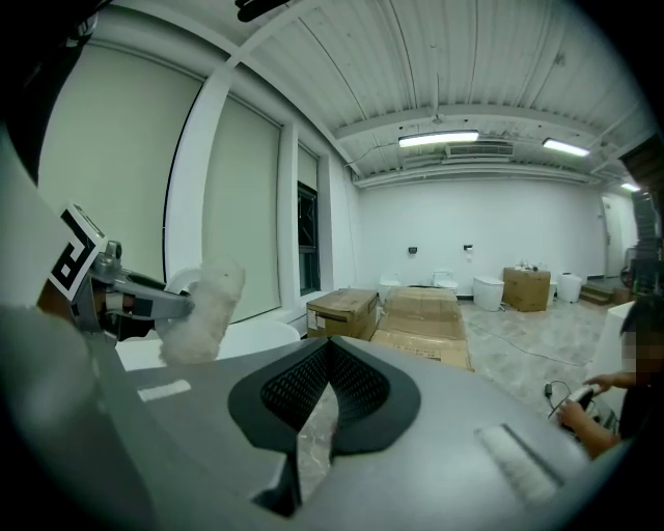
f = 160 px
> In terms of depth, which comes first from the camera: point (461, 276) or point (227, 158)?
point (227, 158)
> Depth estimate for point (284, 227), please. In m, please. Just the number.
1.51
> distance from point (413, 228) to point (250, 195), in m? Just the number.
2.88
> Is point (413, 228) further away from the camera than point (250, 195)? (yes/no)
yes
